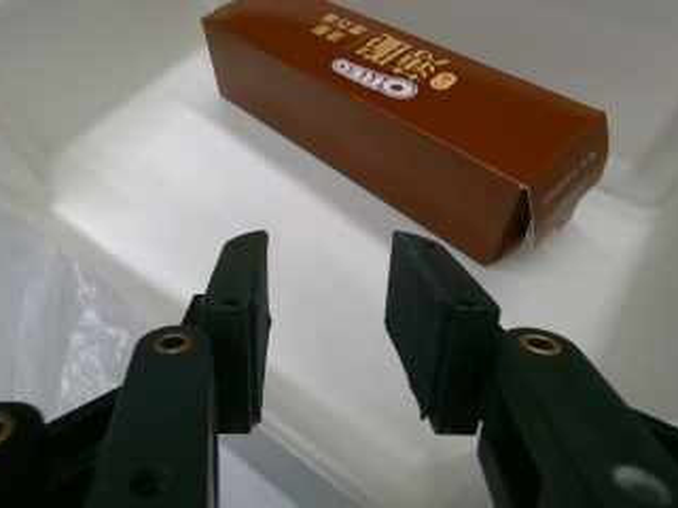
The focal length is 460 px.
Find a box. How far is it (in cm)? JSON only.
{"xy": [414, 136], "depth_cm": 17.8}
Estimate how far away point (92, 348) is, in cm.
18.9
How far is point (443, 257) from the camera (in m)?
0.090
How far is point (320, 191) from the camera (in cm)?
22.7
